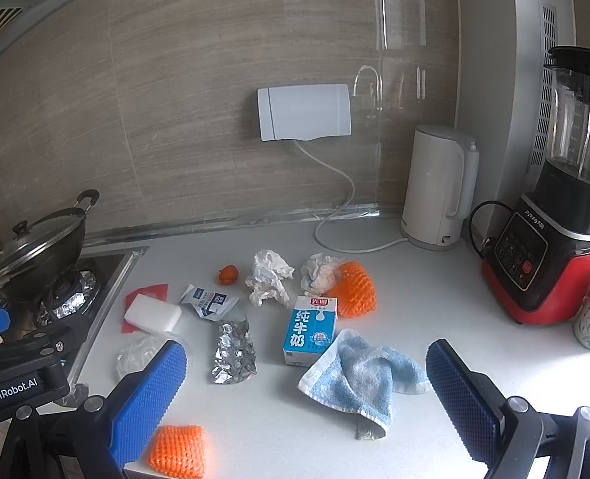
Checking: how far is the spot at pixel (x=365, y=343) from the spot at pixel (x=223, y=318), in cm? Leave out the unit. 23.6
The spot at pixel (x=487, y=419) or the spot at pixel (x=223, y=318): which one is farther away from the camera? spot at pixel (x=223, y=318)
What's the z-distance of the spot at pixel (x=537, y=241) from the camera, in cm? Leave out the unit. 34.9
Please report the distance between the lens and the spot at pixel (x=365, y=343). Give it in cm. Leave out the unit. 38.5
